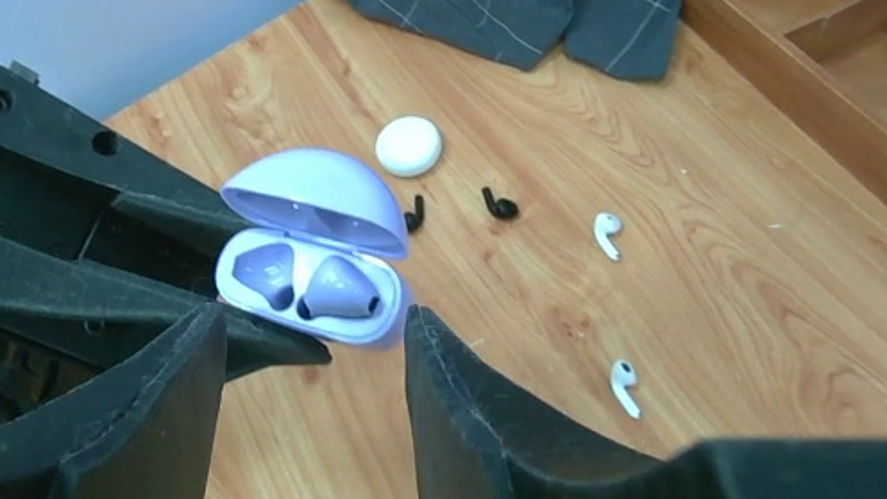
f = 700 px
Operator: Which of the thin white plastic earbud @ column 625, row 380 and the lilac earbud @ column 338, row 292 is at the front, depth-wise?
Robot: The lilac earbud
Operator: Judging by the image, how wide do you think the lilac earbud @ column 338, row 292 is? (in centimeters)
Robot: 1.5cm
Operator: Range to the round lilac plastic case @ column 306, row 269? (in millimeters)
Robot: 160mm
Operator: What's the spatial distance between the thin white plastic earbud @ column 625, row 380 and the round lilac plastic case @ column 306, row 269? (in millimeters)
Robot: 296mm
